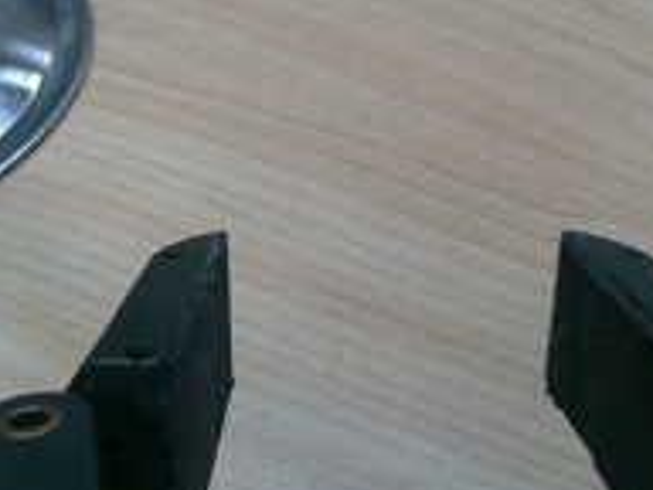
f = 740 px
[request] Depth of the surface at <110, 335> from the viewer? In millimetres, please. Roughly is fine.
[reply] 77 mm
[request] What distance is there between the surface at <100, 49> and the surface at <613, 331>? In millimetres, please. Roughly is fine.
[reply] 185 mm
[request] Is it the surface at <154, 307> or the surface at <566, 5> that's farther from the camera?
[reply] the surface at <566, 5>
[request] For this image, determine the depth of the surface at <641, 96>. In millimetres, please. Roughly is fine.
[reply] 223 mm
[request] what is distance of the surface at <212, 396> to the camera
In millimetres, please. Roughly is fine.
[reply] 92 mm
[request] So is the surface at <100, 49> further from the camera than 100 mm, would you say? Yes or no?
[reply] yes
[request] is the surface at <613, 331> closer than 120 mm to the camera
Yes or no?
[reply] yes
